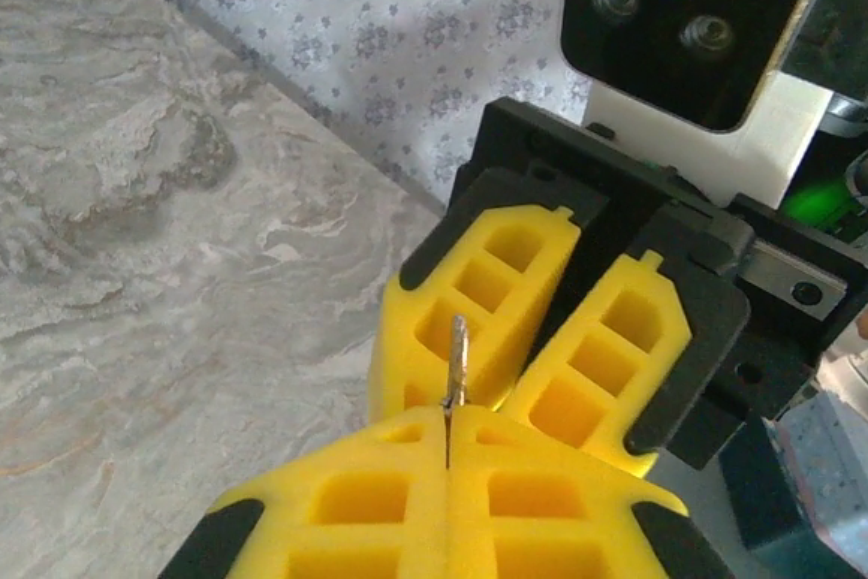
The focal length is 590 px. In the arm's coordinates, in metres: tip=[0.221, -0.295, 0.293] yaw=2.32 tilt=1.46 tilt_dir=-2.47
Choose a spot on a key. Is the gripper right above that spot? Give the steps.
Key: at (458, 379)
Where the gripper would land: below the picture
Error right in the picture ~ -0.001 m
Error up in the picture ~ 0.009 m
Picture right, in the arm's axes = (cos(yaw), sin(yaw)) = (cos(2.32), sin(2.32)) = (-0.681, 0.732)
Picture up, in the arm's axes = (-sin(yaw), cos(yaw)) = (-0.732, -0.681)
Move = error right * picture right + error up * picture up = -0.001 * (-0.681, 0.732) + 0.009 * (-0.732, -0.681) = (-0.006, -0.007) m
New position = tip + move = (0.221, -0.295) + (-0.006, -0.007) = (0.215, -0.302) m
Length of the move = sqrt((-0.006)**2 + (-0.007)**2) = 0.009 m
Lined up (within 0.02 m)? 0.009 < 0.02, so yes
